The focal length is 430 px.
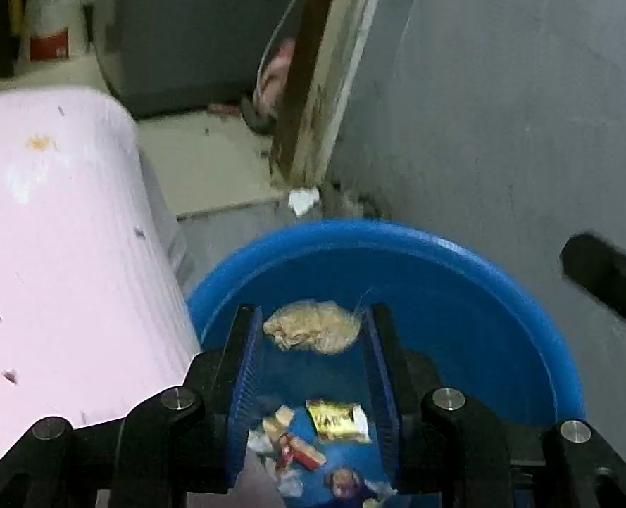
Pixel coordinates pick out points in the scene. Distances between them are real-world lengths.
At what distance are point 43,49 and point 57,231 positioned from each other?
55.87 inches

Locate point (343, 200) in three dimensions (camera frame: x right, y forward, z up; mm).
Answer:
(67, 932, 115)

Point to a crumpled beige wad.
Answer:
(306, 331)

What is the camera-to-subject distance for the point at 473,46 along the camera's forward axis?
62.4cm

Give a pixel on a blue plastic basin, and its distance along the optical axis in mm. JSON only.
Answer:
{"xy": [510, 288], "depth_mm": 311}

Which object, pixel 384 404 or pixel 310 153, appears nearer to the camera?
pixel 384 404

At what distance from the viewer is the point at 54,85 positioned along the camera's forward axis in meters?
1.08

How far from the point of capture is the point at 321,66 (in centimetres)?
77.9

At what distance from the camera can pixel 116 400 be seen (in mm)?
114

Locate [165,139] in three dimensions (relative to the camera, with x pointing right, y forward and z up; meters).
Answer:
(-0.378, 1.027, 0.286)

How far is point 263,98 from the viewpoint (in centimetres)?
108.7

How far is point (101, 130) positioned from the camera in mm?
210

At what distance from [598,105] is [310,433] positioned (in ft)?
1.84

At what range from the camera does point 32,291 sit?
0.425 ft

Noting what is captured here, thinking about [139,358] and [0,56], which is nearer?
[139,358]

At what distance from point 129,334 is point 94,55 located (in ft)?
4.84

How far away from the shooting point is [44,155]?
176 mm

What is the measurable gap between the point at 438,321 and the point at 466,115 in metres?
0.46

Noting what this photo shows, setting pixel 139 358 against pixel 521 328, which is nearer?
pixel 139 358
